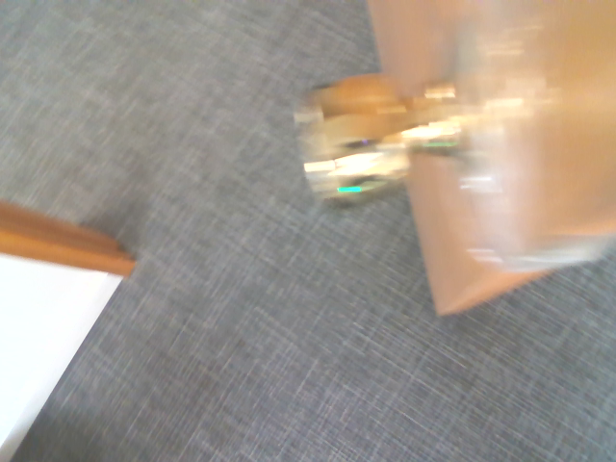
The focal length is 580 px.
Determine whether point (150,88) is positioned at a distance of less than 1900 mm from the camera. Yes.
For point (31,231) and point (253,161), whose distance to the camera is larger? point (253,161)
Under 500 mm from the camera, point (285,323)? No.
Estimate depth: point (111,436). [millimetres] A rough figure will do. 1108
Camera-to-point (343,351) range? [millimetres] A rough figure will do. 1063
Kindly provide the distance between point (150,88) and point (285,323). [millimetres] A rough figure will do. 575
Estimate depth: point (294,46). [millimetres] A rough figure will do. 1201
